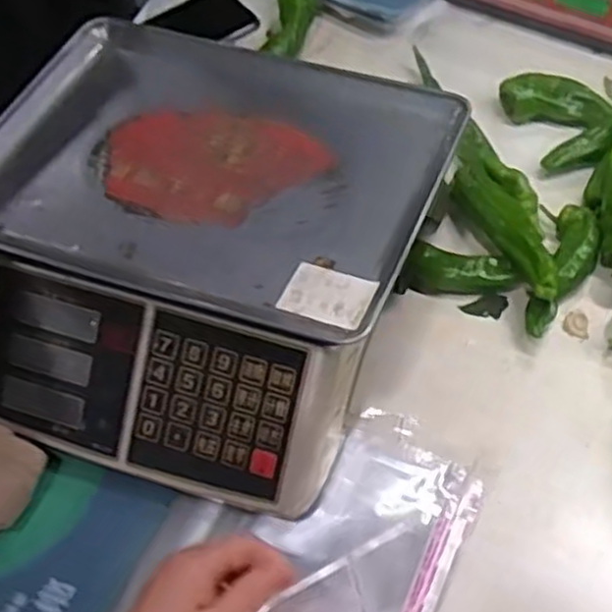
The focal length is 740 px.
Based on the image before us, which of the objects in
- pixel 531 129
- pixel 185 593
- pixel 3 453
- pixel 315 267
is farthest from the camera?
pixel 531 129

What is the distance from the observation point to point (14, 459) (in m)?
0.572

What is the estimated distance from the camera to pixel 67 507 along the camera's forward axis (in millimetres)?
607

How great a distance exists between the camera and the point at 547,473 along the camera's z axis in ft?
1.699

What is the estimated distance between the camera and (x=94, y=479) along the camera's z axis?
61.8cm

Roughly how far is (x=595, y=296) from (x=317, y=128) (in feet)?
0.851

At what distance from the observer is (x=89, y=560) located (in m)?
0.568

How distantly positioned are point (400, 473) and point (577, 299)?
0.211 metres

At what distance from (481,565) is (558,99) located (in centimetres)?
43.8

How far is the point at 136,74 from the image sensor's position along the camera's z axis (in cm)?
65.8

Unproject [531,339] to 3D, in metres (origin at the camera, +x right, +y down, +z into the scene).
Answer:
(0.184, 0.027, 0.580)

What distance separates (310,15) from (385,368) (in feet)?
1.407

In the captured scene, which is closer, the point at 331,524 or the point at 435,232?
the point at 331,524

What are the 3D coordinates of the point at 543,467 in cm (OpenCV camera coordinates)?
(17.6, 12.0, 52.1)

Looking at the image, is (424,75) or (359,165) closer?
(359,165)

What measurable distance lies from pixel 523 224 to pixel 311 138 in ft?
0.580

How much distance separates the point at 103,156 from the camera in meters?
0.616

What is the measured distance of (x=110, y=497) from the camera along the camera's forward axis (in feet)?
1.974

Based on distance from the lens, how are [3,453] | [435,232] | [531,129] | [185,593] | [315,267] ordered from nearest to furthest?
[185,593]
[315,267]
[3,453]
[435,232]
[531,129]

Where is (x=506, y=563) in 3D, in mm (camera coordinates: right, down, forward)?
(139, 180, 487)

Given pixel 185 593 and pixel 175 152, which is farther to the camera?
pixel 175 152

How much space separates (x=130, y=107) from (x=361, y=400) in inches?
11.44

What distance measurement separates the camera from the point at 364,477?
21.25 inches
